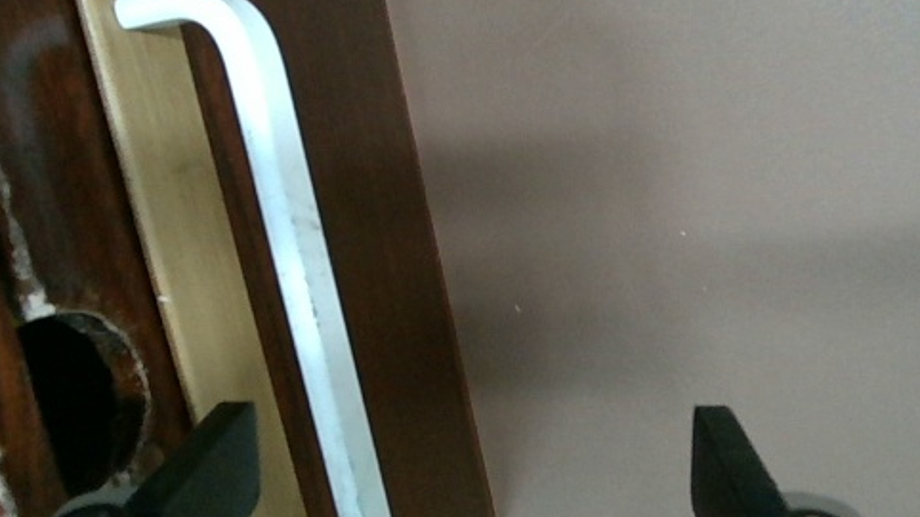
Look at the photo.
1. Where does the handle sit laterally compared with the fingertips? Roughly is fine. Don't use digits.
Left by five centimetres
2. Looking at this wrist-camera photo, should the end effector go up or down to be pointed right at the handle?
Up
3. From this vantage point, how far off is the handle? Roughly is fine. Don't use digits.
Sixteen centimetres
